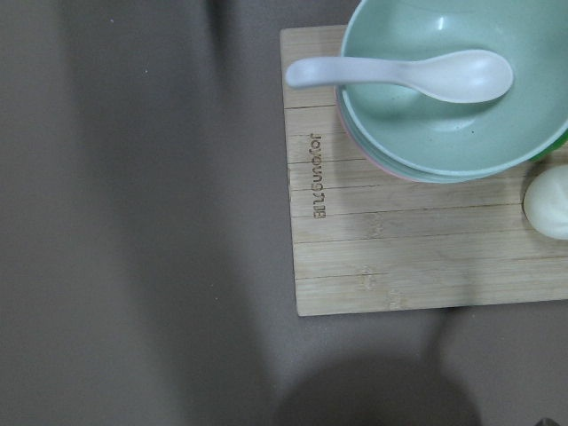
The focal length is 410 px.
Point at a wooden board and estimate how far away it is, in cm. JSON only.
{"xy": [395, 244], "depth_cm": 34.8}
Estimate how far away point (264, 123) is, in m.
0.352
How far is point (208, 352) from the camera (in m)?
0.371
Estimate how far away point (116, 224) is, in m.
0.361
